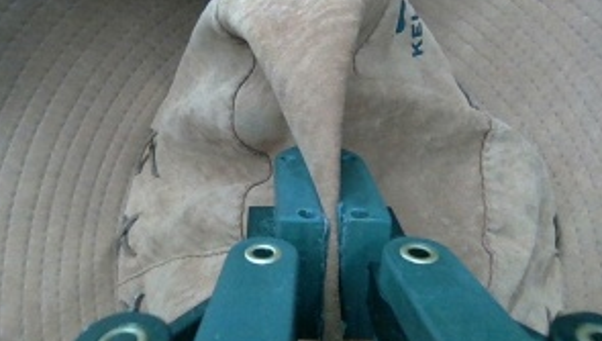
distance from camera to pixel column 292, row 168 in mm? Just the number. Answer: 105
Which of pixel column 139, row 339 and pixel column 333, row 297 is at the greater distance from the camera? Answer: pixel column 333, row 297
quick check: pixel column 307, row 241 or pixel column 233, row 321 closer to cam? Answer: pixel column 233, row 321
Please tell me whether pixel column 249, row 317 or pixel column 317, row 237 is farther from the camera. Answer: pixel column 317, row 237
Roughly how far is pixel column 139, row 339 from pixel column 307, row 241 in the actual scene in mm? Just the number. Answer: 35
how far pixel column 292, row 168 from pixel column 333, row 297
(Unit: mm) Just the number. Answer: 32
